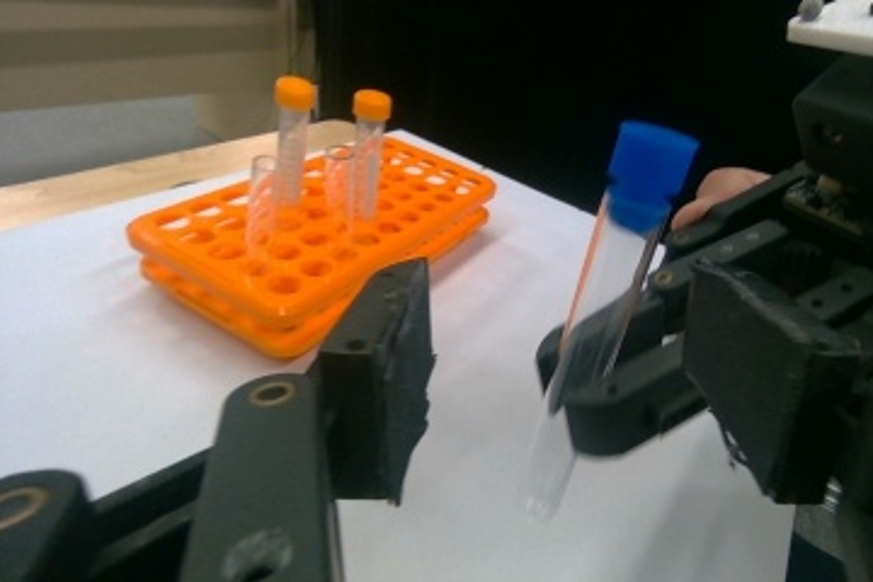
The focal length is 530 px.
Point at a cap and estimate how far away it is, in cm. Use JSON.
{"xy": [294, 90], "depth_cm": 29.8}
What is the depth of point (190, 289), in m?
0.302
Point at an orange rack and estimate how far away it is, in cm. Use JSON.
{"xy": [280, 301], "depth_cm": 27.1}
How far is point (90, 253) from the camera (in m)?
0.344
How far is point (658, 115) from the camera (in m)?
1.029
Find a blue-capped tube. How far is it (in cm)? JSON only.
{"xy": [655, 151], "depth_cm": 10.7}
